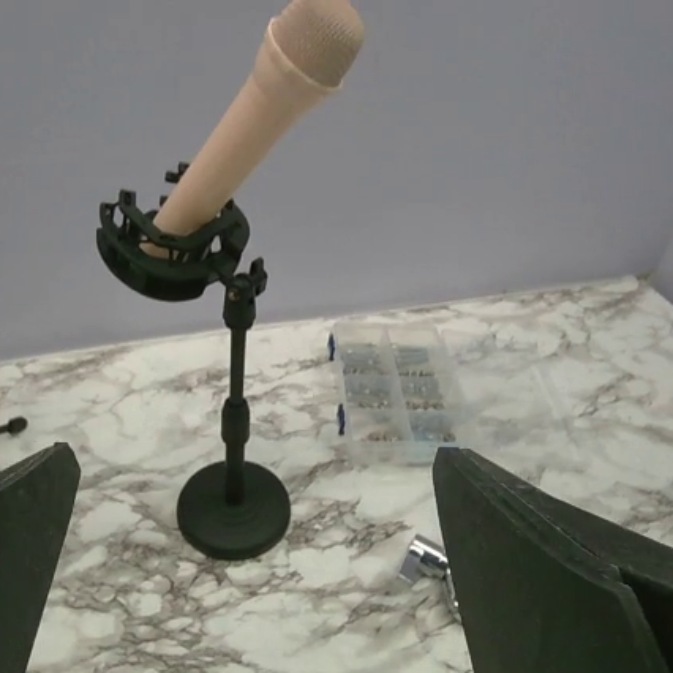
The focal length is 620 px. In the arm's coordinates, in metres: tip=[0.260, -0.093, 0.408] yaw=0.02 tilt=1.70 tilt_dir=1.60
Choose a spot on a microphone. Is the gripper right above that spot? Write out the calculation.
Microphone: pixel (258, 111)
Spot straight below the gripper: below the picture
Offset right in the picture ≈ -0.009 m
Offset up in the picture ≈ 0.259 m
Picture right, in the arm's axes = (cos(yaw), sin(yaw)) = (cos(0.02), sin(0.02)) = (1.000, 0.020)
Picture up, in the arm's axes = (-sin(yaw), cos(yaw)) = (-0.020, 1.000)
Move = offset right × picture right + offset up × picture up = -0.009 × (1.000, 0.020) + 0.259 × (-0.020, 1.000) = (-0.014, 0.259) m
Goal = tip + move = (0.260, -0.093) + (-0.014, 0.259) = (0.246, 0.166) m
Length of the move = √((-0.014)² + 0.259²) = 0.259 m
Lined up (within 0.02 m)? 0.259 ≥ 0.02, so no
